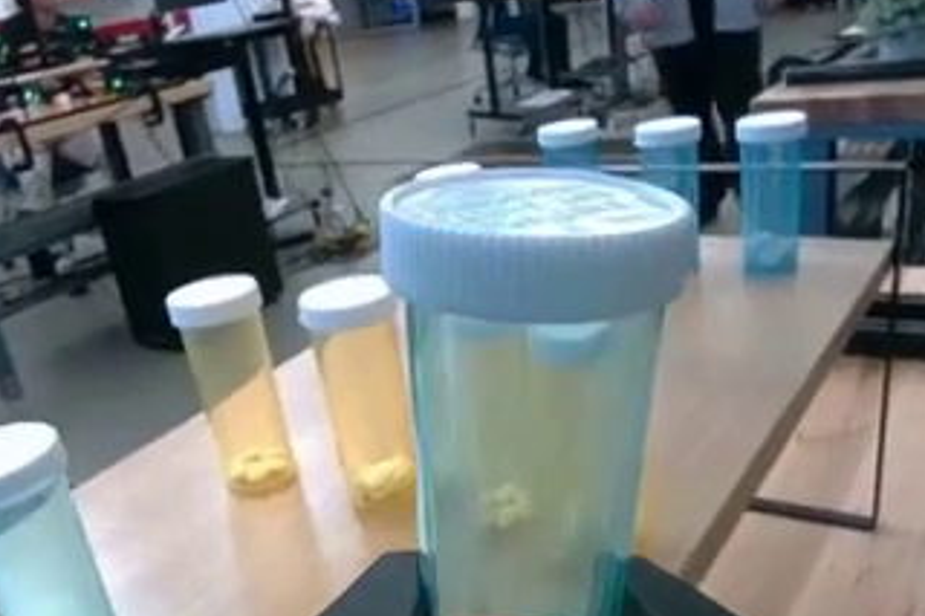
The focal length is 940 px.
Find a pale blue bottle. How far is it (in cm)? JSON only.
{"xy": [770, 131], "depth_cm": 36.5}
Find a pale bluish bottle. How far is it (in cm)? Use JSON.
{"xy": [533, 255], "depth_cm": 7.1}
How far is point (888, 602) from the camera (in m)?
0.415
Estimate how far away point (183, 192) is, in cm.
324.4
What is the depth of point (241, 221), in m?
3.470
